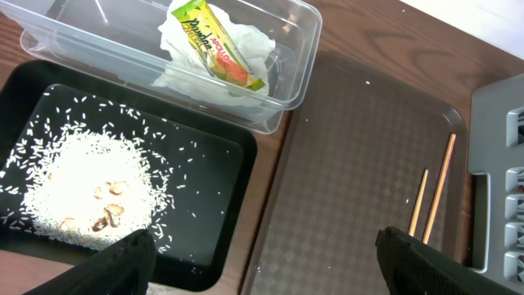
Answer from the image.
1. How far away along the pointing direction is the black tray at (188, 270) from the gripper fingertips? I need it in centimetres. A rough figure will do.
14 centimetres.
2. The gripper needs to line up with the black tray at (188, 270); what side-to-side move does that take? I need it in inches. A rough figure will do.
3 inches to the left.
